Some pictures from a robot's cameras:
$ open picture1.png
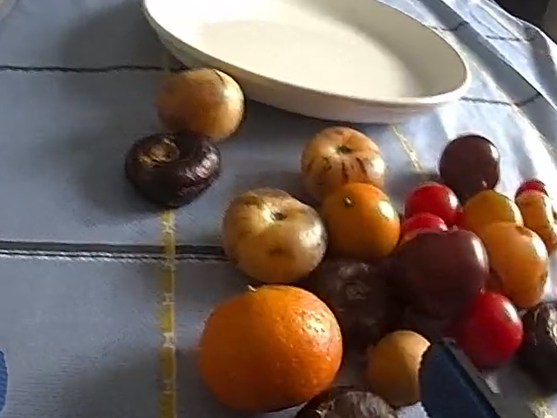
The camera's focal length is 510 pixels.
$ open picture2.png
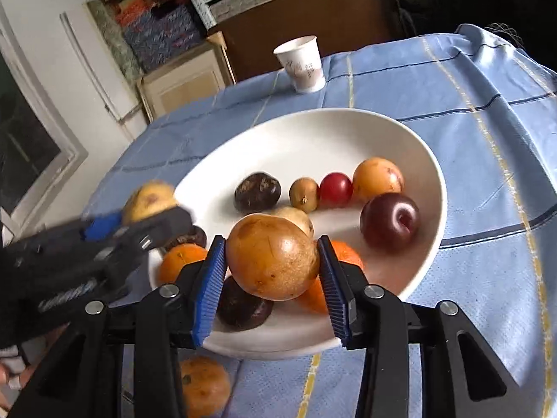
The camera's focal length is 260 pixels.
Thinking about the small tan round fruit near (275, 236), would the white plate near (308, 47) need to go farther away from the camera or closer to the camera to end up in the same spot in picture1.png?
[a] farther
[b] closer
[b] closer
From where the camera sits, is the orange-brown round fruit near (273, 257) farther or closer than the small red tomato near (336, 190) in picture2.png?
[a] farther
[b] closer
[b] closer
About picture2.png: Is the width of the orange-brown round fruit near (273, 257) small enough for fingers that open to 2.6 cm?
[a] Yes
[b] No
[b] No
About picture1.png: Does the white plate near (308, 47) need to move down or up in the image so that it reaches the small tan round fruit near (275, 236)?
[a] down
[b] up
[a] down
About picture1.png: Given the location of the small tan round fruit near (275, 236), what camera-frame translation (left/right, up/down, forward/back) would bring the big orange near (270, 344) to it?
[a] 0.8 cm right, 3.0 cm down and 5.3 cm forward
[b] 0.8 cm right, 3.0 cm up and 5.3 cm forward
[b] 0.8 cm right, 3.0 cm up and 5.3 cm forward
